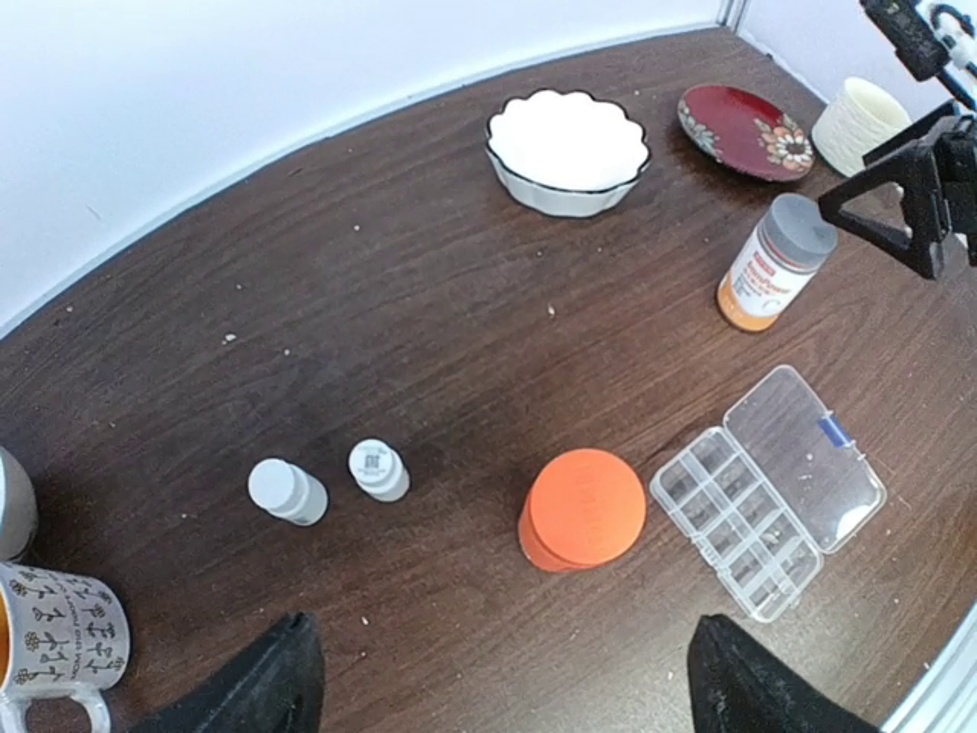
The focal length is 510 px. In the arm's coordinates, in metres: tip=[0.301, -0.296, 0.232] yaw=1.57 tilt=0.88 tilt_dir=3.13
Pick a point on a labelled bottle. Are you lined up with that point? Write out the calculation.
Labelled bottle: at (791, 240)
Where the gripper would land if lowered straight down: (503, 625)
Error right in the picture ≈ 0.178 m
Error up in the picture ≈ 0.210 m
Picture right, in the arm's axes = (cos(yaw), sin(yaw)) = (cos(1.57), sin(1.57)) = (0.001, 1.000)
Picture up, in the arm's axes = (-sin(yaw), cos(yaw)) = (-1.000, 0.001)
Move = error right × picture right + error up × picture up = 0.178 × (0.001, 1.000) + 0.210 × (-1.000, 0.001) = (-0.210, 0.178) m
Goal = tip + move = (0.301, -0.296) + (-0.210, 0.178) = (0.091, -0.118) m
Length of the move = √((-0.210)² + 0.178²) = 0.275 m
Lined up (within 0.02 m)? 0.275 ≥ 0.02, so no
